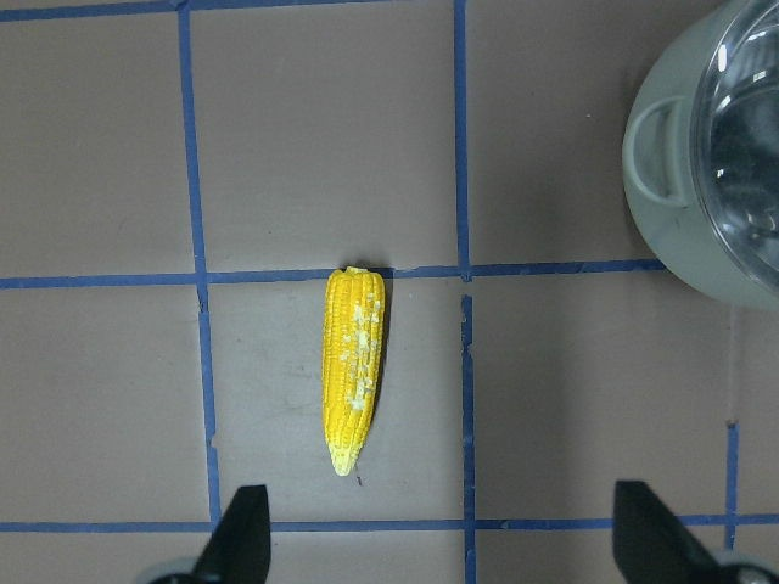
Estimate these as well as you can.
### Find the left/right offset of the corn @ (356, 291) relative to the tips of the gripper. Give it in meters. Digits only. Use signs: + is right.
-0.045

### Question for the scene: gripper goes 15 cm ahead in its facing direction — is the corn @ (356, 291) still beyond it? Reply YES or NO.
YES

